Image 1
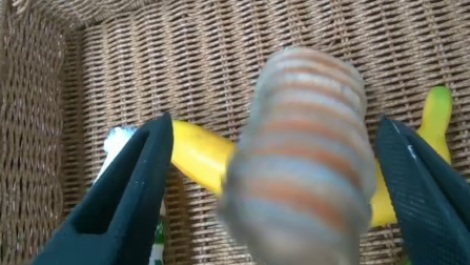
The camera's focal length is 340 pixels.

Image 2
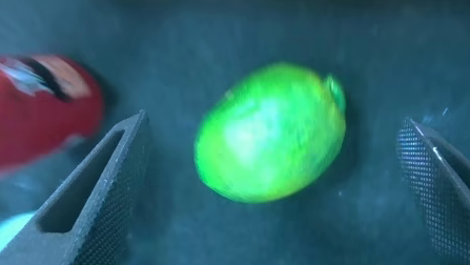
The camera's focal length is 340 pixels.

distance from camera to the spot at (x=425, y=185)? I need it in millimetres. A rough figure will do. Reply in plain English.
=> Looks like 104 millimetres.
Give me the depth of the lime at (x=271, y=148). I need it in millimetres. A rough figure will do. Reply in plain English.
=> It's roughly 146 millimetres from the lens.
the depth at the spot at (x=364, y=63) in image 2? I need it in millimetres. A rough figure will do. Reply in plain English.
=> I'd say 185 millimetres.
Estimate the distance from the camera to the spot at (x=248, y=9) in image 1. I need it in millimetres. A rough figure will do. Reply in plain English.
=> 268 millimetres, roughly.
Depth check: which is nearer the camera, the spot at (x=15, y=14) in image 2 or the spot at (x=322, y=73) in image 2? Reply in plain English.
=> Looks like the spot at (x=322, y=73) in image 2.
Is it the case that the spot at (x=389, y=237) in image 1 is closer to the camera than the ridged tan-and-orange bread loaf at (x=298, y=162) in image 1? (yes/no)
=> no
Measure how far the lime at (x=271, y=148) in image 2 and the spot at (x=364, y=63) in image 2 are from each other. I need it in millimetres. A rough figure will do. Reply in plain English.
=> Roughly 80 millimetres.
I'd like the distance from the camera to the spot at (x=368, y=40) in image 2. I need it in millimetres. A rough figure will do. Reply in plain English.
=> It's about 182 millimetres away.
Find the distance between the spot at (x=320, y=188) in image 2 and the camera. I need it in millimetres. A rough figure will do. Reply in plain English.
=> About 206 millimetres.
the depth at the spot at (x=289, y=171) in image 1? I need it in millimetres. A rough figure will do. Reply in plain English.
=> Roughly 141 millimetres.
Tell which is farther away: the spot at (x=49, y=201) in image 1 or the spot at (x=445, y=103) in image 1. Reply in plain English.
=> The spot at (x=49, y=201) in image 1 is farther.
